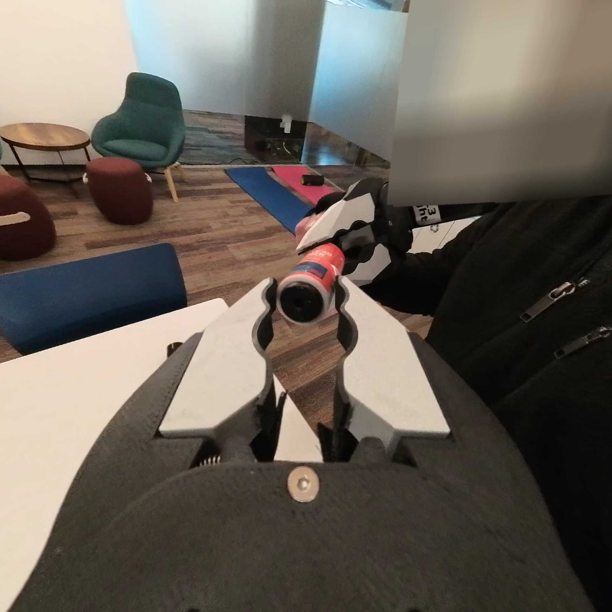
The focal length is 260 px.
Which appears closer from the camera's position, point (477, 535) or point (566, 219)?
point (477, 535)

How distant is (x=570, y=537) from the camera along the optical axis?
0.164 meters

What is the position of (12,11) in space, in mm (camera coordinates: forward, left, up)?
(1969, 2252, 2260)

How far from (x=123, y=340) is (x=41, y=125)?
9.811ft

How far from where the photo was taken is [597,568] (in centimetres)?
15.3

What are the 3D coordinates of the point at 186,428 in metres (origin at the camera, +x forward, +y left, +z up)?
(0.063, 0.029, -0.030)

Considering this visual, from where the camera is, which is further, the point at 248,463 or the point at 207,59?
the point at 207,59

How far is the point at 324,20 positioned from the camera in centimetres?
331.3

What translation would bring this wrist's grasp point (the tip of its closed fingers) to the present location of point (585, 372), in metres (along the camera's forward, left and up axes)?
(0.020, -0.186, -0.060)

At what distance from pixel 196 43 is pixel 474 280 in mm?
3878

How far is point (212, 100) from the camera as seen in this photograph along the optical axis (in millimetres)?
3108

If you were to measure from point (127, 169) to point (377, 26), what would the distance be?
10.207 ft

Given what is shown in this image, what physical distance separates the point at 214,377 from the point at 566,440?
22.1 cm

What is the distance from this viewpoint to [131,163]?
2.156 m

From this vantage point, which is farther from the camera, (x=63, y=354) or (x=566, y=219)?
(x=63, y=354)

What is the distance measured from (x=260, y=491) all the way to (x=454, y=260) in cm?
43.8

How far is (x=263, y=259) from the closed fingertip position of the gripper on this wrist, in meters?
2.275

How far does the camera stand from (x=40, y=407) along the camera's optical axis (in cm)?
59.4

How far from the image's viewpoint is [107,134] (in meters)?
2.497

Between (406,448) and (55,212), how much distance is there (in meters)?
3.191

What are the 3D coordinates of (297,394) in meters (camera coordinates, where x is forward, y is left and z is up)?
(1.509, 0.050, -0.520)

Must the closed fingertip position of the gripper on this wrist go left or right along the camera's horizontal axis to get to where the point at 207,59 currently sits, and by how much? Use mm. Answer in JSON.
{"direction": "left", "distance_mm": 1087}

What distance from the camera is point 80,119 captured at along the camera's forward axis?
2523mm

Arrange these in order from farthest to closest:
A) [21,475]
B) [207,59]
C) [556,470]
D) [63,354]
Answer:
[207,59], [63,354], [21,475], [556,470]

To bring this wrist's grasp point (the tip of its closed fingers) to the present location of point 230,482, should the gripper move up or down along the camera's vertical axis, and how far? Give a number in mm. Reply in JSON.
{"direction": "down", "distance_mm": 49}

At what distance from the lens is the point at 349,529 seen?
4.3 centimetres

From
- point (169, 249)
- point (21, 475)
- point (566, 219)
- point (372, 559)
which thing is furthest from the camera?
point (169, 249)
